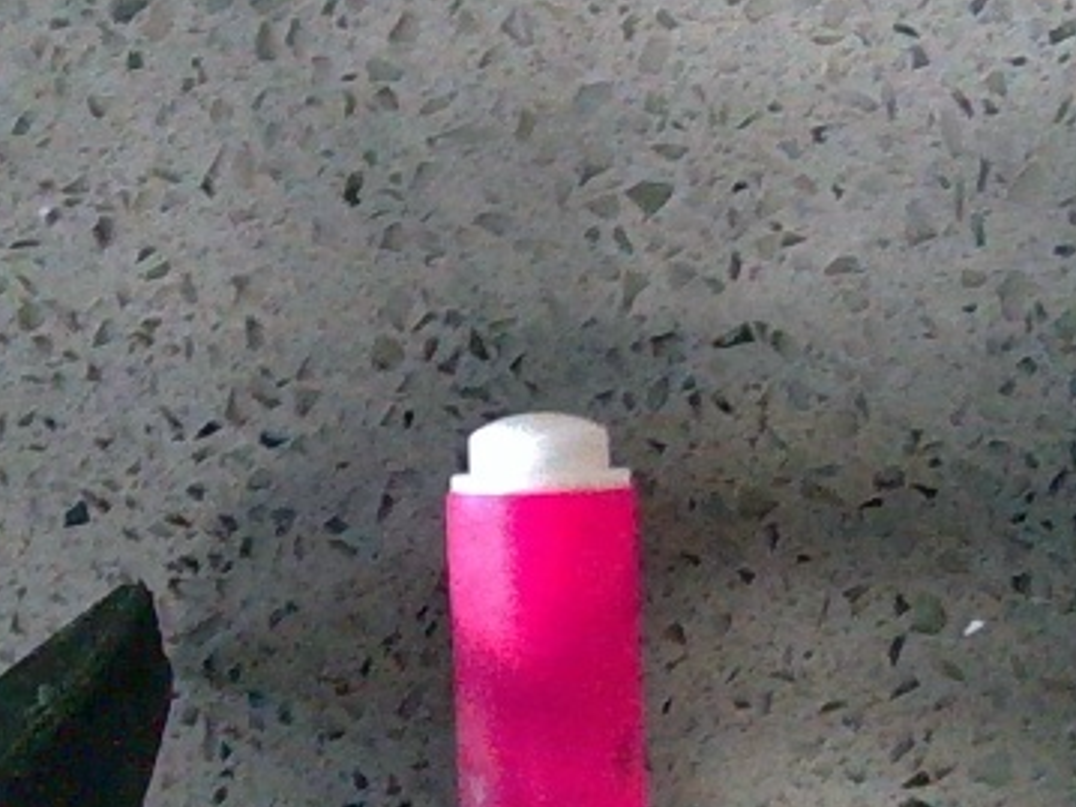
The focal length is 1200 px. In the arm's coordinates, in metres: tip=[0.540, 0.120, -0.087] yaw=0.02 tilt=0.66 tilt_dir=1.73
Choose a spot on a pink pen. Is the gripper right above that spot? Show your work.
Pink pen: at (543, 541)
Spot straight below the gripper: (628, 627)
Error right in the picture ~ -0.007 m
Error up in the picture ~ 0.007 m
Picture right, in the arm's axes = (cos(yaw), sin(yaw)) = (cos(0.02), sin(0.02)) = (1.000, 0.020)
Picture up, in the arm's axes = (-sin(yaw), cos(yaw)) = (-0.020, 1.000)
Move = error right * picture right + error up * picture up = -0.007 * (1.000, 0.020) + 0.007 * (-0.020, 1.000) = (-0.007, 0.007) m
Target = tip + move = (0.540, 0.120) + (-0.007, 0.007) = (0.533, 0.127) m
Length of the move = sqrt((-0.007)**2 + 0.007**2) = 0.010 m
Lined up (within 0.02 m)? 0.010 < 0.02, so yes
